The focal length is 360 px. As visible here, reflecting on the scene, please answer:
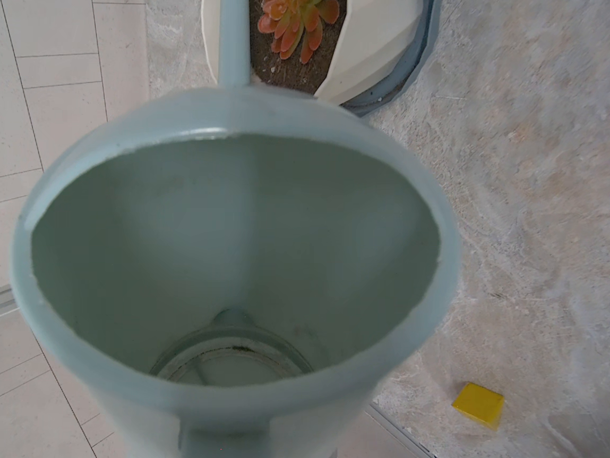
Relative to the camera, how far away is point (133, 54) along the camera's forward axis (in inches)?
22.58

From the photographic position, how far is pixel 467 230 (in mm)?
342

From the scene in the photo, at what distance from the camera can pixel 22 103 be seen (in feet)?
1.555

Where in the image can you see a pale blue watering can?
[229,248]

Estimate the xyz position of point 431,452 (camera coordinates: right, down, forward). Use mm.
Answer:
(143, 244, 427)

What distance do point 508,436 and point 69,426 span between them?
0.501 metres

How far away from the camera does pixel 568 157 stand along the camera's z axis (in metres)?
0.293

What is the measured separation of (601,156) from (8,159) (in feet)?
2.186

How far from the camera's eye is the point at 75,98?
53.0 centimetres

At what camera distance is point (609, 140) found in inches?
11.00

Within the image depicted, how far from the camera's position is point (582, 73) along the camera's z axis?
28.0cm

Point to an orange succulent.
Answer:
(300,0)

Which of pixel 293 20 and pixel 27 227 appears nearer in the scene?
pixel 27 227

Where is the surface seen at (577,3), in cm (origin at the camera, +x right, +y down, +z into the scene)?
(15.7, -12.3, 27.3)

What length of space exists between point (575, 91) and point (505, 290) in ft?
0.461

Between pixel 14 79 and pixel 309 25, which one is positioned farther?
pixel 14 79

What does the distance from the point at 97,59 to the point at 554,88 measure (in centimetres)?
57.3

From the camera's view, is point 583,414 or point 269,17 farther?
point 583,414

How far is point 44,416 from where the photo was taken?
1.296ft

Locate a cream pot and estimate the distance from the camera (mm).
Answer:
[377, 23], 249 mm
